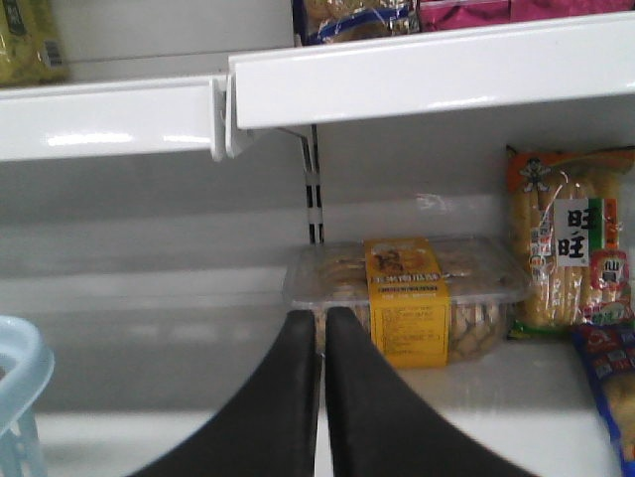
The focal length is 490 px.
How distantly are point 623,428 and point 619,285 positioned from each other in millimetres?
186

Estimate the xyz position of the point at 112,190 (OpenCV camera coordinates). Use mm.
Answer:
(-257, -42, 614)

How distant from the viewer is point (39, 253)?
0.65 meters

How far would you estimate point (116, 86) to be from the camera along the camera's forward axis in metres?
0.22

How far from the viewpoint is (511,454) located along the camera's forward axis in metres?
0.38

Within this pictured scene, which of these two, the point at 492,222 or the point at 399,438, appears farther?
the point at 492,222

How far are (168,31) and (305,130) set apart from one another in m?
0.19

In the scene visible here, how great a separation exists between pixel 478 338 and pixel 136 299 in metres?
0.44

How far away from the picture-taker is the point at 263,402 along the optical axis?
7.6 cm

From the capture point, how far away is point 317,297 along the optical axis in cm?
47.4

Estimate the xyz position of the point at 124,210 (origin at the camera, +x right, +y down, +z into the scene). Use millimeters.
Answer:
(-244, -17, 621)

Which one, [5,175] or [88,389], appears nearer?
[88,389]

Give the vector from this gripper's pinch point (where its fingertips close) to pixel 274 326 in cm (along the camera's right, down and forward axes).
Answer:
(-5.3, 9.7, 47.9)

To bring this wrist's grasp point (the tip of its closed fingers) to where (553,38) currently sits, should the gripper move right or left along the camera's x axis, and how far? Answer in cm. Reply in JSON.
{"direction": "right", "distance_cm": 9.0}

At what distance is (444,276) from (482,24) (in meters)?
0.26

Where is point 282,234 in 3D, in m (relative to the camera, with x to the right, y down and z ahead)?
(-0.044, 0.013, 0.611)

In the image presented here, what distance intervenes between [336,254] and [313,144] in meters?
0.13

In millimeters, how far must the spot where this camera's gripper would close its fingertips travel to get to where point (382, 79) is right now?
117

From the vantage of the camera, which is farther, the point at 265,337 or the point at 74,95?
the point at 265,337

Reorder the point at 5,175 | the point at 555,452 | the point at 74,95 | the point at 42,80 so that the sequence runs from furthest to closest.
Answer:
the point at 5,175, the point at 42,80, the point at 555,452, the point at 74,95

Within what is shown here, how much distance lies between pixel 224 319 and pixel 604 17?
53.0 centimetres

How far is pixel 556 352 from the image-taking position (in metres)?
0.50

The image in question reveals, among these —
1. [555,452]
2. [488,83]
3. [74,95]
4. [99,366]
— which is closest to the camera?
[488,83]

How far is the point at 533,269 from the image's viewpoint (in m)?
0.51

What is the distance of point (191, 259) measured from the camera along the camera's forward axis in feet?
2.08

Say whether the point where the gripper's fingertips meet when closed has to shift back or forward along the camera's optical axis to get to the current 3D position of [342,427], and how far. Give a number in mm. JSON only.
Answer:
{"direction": "back", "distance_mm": 43}

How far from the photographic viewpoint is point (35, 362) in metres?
0.25
